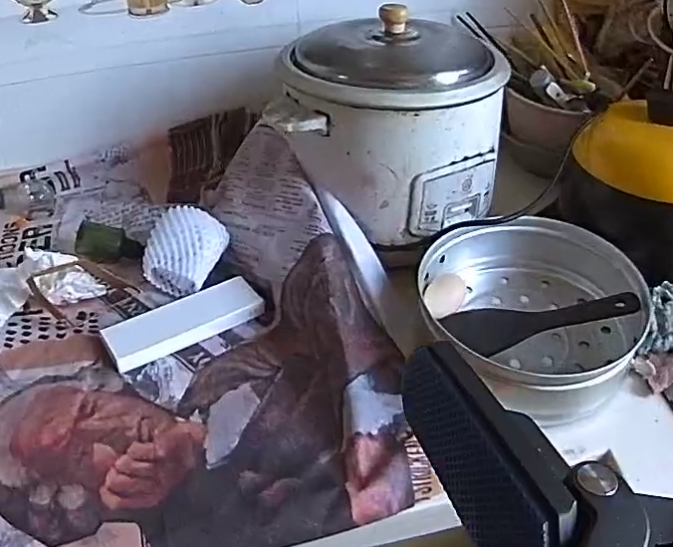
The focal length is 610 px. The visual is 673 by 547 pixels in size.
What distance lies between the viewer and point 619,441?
1.541 ft

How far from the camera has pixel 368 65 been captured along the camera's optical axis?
553 millimetres

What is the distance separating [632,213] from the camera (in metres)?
0.567

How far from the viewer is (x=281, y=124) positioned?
1.840ft

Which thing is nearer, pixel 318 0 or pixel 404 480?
pixel 404 480

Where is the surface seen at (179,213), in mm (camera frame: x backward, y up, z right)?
(-629, 62, -164)

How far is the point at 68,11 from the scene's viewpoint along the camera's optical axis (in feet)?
2.140

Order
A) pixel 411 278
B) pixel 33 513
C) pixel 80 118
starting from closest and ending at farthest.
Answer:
pixel 33 513 < pixel 411 278 < pixel 80 118

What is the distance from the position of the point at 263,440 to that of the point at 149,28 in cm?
52.0

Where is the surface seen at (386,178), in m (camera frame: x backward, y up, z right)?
(-0.570, 0.086, 0.048)

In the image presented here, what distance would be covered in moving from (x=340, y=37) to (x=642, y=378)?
44.8 cm

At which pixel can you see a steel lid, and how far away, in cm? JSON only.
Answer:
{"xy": [341, 57], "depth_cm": 56.8}

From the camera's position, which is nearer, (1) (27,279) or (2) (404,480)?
(2) (404,480)

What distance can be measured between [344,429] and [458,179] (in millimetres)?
257

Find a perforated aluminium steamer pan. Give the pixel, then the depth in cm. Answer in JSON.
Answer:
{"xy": [537, 273], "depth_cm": 63.3}

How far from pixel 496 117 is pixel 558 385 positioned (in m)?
0.273

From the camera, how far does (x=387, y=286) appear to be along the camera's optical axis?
1.959ft

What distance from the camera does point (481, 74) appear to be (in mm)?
558

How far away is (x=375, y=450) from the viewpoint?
1.527 ft
